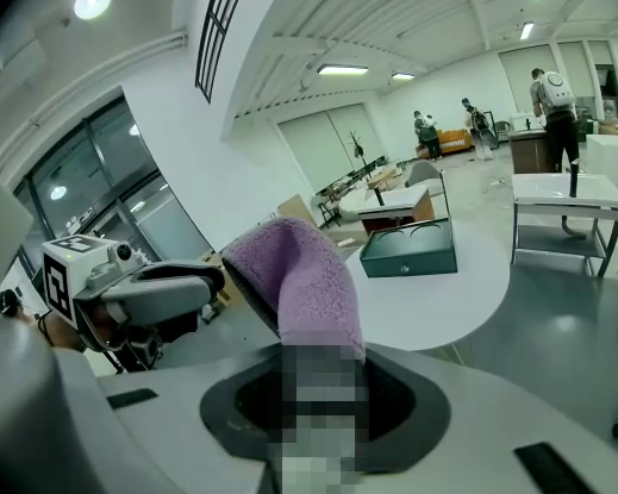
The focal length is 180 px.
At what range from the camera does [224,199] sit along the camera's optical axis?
10.281 ft

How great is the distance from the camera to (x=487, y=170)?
92.99 inches

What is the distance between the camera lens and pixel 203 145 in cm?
283.9

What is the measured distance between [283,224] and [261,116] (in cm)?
434.1

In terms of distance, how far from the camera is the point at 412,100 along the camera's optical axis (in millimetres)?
4016

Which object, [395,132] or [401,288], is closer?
[401,288]

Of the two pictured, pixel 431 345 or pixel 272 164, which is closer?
pixel 431 345

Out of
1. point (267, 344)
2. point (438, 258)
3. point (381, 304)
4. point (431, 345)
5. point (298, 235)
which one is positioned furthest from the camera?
point (267, 344)

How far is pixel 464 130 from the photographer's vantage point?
3.34 meters

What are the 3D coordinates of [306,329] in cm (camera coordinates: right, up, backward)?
(-0.1, -3.5, -7.3)

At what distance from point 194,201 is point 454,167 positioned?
5505 millimetres

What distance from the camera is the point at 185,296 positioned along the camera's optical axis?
4.99 inches

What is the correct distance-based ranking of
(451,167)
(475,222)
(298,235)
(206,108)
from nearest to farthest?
1. (298,235)
2. (475,222)
3. (206,108)
4. (451,167)

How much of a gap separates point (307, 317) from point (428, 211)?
167.9 centimetres

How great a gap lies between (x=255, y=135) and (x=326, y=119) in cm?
217.8

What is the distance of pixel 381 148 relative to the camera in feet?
17.63

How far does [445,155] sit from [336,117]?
3.52m

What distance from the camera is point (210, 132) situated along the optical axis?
9.399ft

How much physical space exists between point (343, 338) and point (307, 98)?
208.20 inches

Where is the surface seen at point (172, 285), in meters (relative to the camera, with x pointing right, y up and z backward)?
(-0.109, -0.029, -0.124)

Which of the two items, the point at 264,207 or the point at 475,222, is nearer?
the point at 475,222

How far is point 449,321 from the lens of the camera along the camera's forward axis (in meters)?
0.27

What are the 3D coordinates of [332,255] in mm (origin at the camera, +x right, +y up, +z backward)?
(13, -5, -100)
